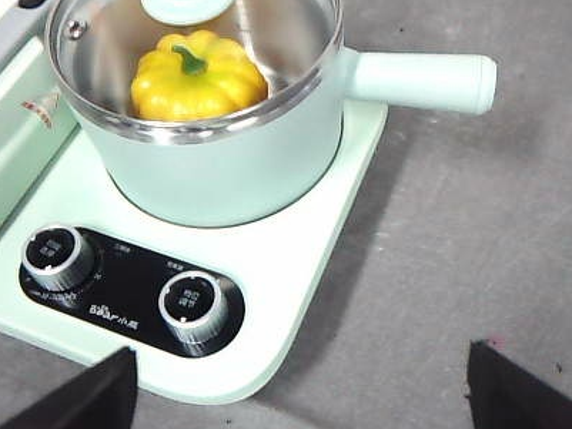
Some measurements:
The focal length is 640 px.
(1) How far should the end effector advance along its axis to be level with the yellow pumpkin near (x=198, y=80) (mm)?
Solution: 267 millimetres.
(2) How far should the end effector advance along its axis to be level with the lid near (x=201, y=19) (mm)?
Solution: 226 millimetres.
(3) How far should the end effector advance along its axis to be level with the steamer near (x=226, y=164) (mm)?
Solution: 207 millimetres.
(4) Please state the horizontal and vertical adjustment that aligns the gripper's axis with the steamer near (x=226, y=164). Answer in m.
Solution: Left 0.038 metres; down 0.023 metres.
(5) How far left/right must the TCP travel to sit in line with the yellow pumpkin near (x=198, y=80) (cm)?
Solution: Left 5.8 centimetres.
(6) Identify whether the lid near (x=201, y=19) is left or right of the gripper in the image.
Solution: Left.
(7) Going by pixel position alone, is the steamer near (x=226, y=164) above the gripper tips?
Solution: Yes.
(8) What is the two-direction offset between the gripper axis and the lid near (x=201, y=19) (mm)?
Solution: Left 49 millimetres; up 46 millimetres.
